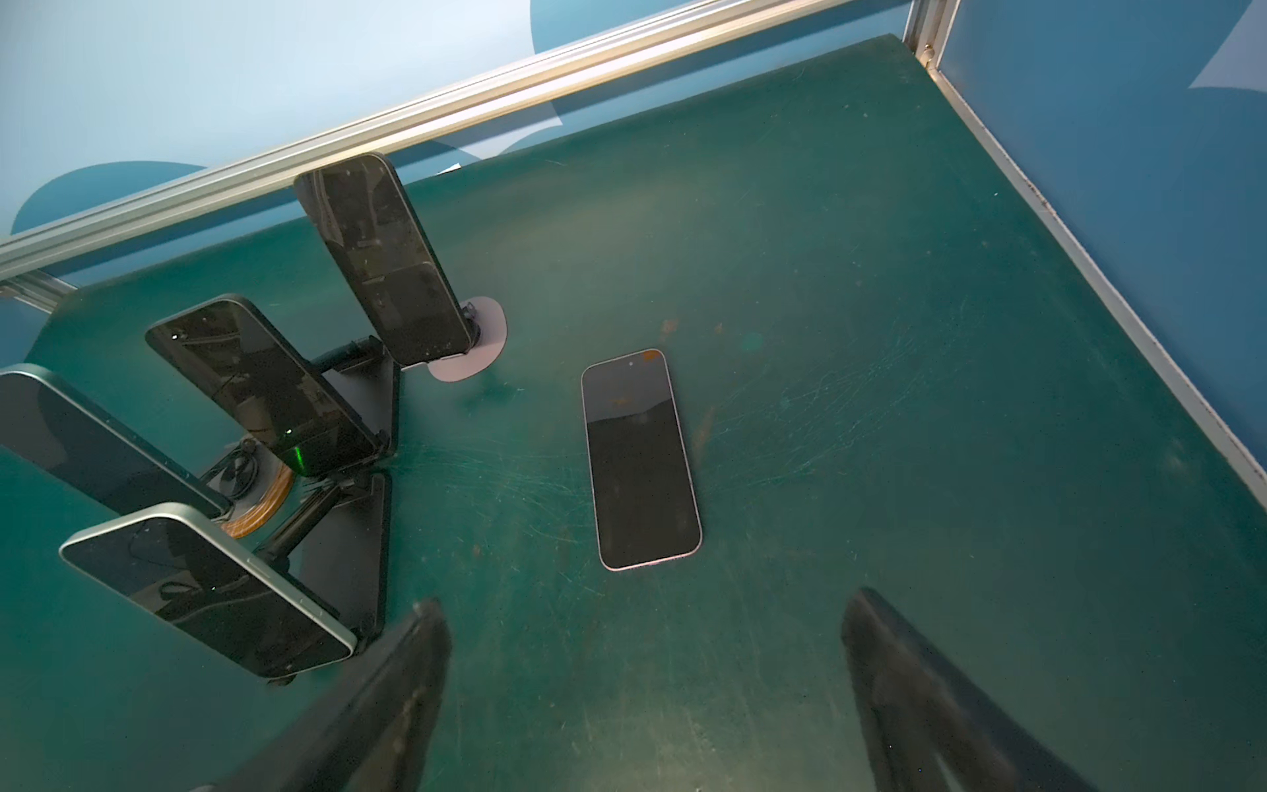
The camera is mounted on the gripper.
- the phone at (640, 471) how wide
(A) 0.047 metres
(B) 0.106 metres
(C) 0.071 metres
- C
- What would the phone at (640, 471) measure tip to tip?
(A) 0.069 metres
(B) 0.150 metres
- B
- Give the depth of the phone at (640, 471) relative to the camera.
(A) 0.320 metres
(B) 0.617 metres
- A
